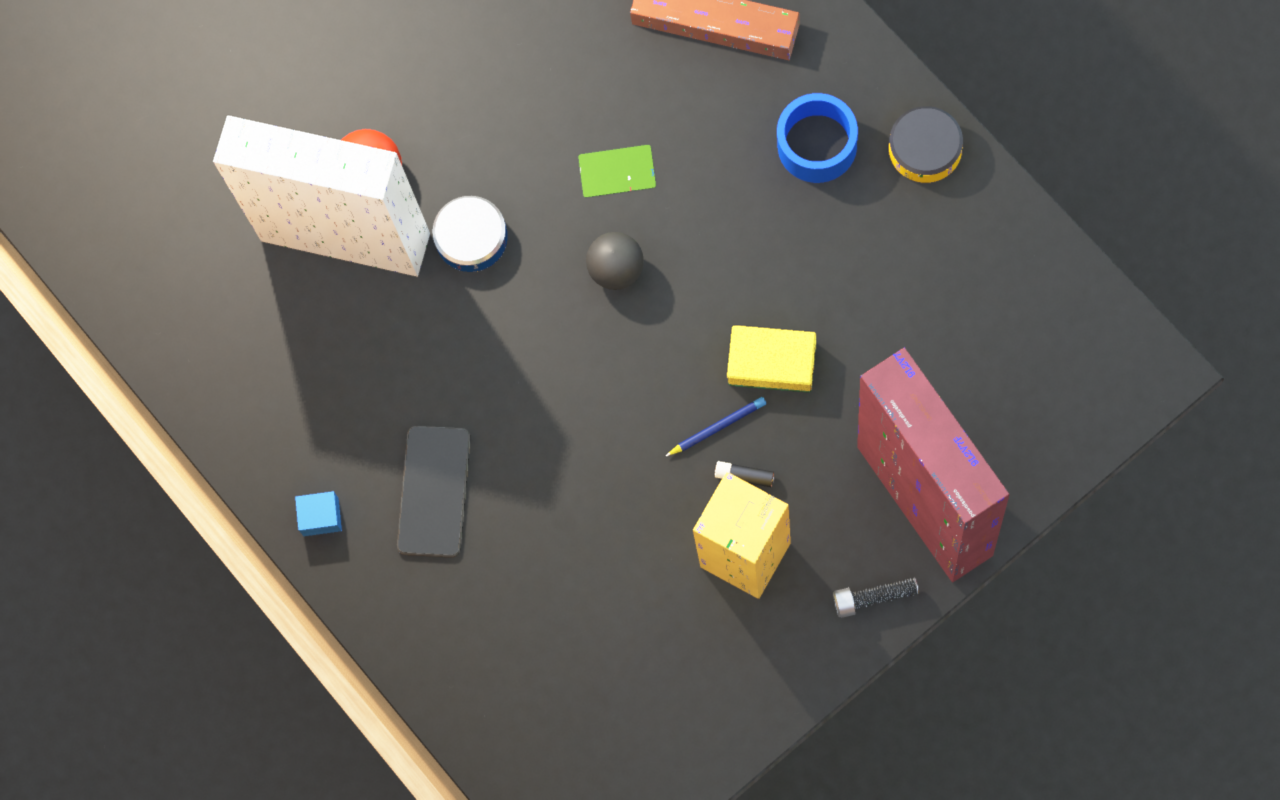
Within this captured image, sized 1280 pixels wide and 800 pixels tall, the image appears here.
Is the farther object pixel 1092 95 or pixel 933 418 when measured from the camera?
pixel 1092 95

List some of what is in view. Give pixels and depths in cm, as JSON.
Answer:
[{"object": "box", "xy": [929, 465], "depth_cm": 290.4}, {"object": "can", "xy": [925, 144], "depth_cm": 327.6}]

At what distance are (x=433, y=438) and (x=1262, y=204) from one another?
5.003 feet

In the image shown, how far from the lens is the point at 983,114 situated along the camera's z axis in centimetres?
424.7

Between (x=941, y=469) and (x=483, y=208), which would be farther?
(x=483, y=208)

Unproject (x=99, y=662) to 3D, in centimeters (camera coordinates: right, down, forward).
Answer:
(-78.6, 38.2, 411.0)

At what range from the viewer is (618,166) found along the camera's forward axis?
333.0 centimetres

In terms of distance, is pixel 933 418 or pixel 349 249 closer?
pixel 933 418

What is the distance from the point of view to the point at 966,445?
2907 millimetres

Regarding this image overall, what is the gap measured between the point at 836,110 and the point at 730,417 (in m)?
0.385

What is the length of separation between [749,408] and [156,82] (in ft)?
2.704

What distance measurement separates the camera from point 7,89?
3406 millimetres

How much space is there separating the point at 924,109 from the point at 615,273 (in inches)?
16.19

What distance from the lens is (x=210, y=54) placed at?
340.2 cm

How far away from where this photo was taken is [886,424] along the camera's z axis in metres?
2.962

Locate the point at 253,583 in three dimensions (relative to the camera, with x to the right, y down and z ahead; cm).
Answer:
(-37.3, 17.7, 272.6)

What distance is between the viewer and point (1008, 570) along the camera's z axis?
4060mm

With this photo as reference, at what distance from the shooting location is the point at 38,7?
343.2 cm
